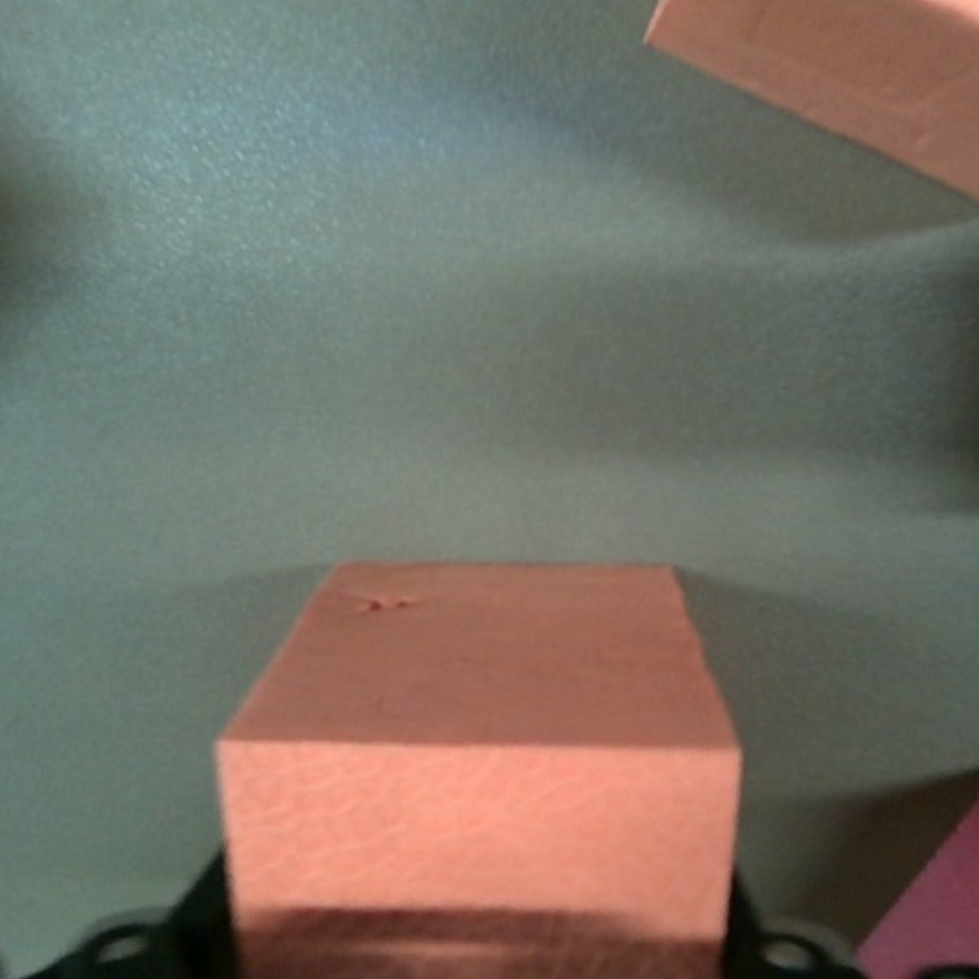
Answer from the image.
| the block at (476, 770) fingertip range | 7.5 centimeters. |
